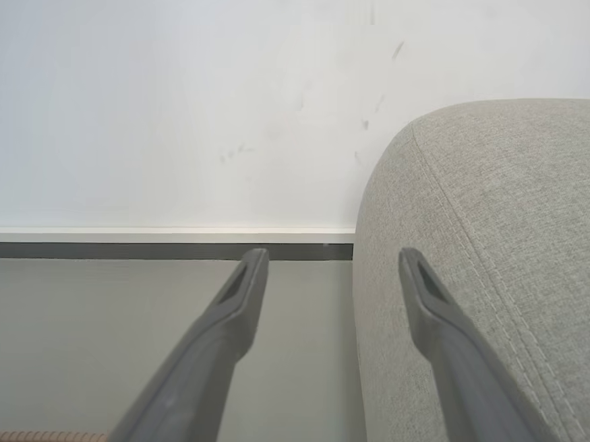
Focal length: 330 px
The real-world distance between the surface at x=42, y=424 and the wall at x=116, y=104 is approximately 413 mm.
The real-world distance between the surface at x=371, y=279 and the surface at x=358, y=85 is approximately 278 mm.
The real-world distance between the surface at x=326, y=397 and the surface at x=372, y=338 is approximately 221 mm.
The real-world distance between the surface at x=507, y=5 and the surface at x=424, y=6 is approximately 97 mm.
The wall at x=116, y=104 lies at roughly 481 mm from the camera.
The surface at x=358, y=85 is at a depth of 428 mm.
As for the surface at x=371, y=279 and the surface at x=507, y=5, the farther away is the surface at x=507, y=5.
